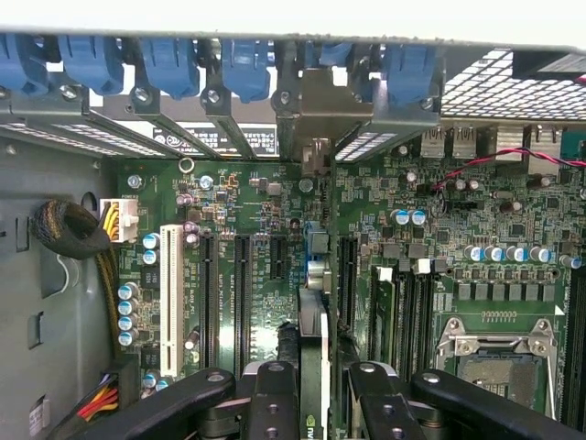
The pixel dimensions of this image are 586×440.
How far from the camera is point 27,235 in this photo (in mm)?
148

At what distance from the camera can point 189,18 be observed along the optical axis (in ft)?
0.20

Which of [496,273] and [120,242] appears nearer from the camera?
[120,242]

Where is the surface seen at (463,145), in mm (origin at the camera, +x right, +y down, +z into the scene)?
(95, -43, 198)

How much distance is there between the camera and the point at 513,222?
216mm

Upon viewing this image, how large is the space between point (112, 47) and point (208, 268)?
0.464 ft

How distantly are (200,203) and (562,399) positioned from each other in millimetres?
254

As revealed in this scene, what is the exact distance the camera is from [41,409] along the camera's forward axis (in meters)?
0.16

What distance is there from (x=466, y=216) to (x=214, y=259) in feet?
0.50

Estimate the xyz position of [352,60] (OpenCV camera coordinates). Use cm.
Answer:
(1.6, -4.5, 9.8)

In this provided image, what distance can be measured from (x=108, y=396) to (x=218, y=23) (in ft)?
0.64

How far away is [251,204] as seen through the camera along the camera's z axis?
8.35 inches

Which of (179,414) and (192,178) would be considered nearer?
(179,414)

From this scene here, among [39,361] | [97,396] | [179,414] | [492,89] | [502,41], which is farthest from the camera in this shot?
[97,396]

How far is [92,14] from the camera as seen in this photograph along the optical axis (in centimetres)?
6.0

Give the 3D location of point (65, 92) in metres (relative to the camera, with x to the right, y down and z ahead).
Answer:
(-0.063, -0.037, 0.099)

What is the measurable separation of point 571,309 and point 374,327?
12.3cm

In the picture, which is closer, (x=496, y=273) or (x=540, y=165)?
(x=540, y=165)

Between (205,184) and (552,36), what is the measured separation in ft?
0.58

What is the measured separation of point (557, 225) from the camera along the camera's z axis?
21.7cm

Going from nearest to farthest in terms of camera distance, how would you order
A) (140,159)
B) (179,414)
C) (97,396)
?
(179,414) < (97,396) < (140,159)

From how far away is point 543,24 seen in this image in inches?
2.45

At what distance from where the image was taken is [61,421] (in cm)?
16.7
